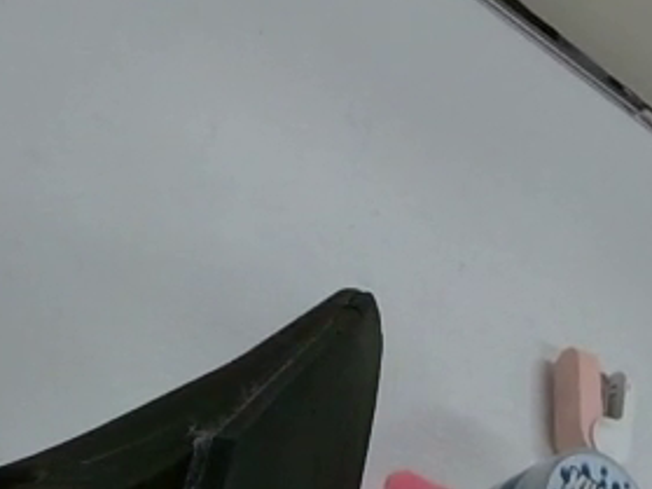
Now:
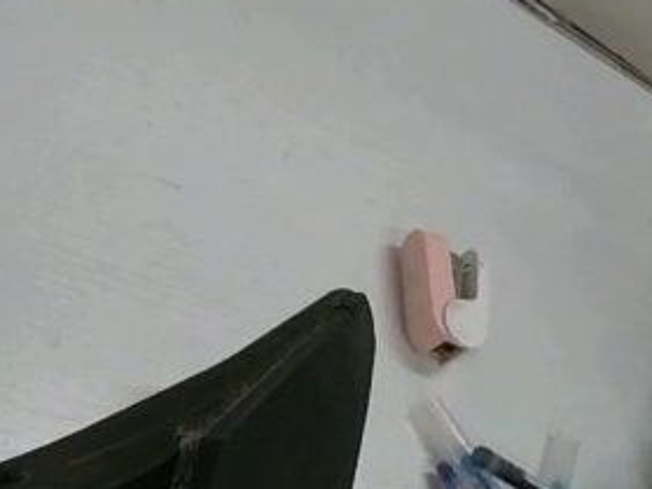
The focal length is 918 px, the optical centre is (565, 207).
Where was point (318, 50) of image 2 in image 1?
[498, 176]
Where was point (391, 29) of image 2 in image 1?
[561, 163]
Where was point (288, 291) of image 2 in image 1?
[454, 390]
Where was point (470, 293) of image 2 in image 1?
[616, 413]
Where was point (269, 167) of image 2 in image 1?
[448, 276]
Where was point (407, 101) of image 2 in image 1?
[571, 230]
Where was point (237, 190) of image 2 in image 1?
[418, 294]
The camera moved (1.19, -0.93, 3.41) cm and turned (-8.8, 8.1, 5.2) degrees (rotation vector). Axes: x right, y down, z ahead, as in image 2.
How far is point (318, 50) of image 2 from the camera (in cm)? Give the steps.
Same point in image 1: (498, 176)
Lens distortion: small
With the camera's turn undone = (498, 176) rotated by (8.8, -8.1, -5.2) degrees = (354, 43)
Parallax in x = 354 - 318 = 36 px
Pixels from centre = 354 - 565 = -211 px
Depth = (focal length · move right - pixels from centre · move ahead) / parallax = (918 · 1.19 - (-211) · 3.41) / 36 = (1092.42 - (-719.51)) / 36 = 1811.93 / 36 = 50.3 cm
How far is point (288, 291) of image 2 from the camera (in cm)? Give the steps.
Same point in image 1: (454, 390)
Lens distortion: small
With the camera's turn undone = (454, 390) rotated by (8.8, -8.1, -5.2) degrees = (334, 265)
Parallax in x = 334 - 288 = 46 px
Pixels from centre = 334 - 565 = -231 px
Depth = (focal length · move right - pixels from centre · move ahead) / parallax = (918 · 1.19 - (-231) · 3.41) / 46 = (1092.42 - (-787.71)) / 46 = 1880.13 / 46 = 40.9 cm
